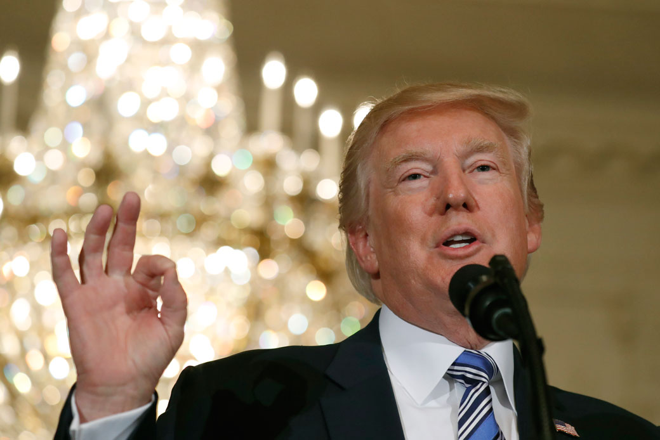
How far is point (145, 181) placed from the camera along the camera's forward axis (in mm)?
4855

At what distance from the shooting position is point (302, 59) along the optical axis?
9937 millimetres

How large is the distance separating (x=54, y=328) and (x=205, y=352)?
455mm

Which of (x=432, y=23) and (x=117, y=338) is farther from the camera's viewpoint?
(x=432, y=23)

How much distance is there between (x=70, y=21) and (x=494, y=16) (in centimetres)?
532

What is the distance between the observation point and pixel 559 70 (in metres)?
10.5

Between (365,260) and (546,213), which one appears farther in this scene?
(546,213)

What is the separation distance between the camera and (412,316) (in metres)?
3.50

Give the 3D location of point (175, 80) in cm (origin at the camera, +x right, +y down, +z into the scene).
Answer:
(-46, -42, 489)

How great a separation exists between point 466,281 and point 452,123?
4.92 ft

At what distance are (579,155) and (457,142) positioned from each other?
7350mm

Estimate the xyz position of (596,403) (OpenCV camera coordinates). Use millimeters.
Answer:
(581, 401, 3566)

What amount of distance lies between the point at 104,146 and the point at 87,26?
40 cm

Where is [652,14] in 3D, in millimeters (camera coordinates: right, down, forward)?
(1982, -1265, 10031)

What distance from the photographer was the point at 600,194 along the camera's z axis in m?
10.9

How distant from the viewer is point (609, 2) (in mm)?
9883

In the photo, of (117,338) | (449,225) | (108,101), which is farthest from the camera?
(108,101)

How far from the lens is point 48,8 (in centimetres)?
887

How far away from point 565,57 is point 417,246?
7166mm

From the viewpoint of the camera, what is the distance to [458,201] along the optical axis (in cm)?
334

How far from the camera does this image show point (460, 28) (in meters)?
9.95

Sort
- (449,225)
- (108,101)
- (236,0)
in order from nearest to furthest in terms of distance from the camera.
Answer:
(449,225), (108,101), (236,0)
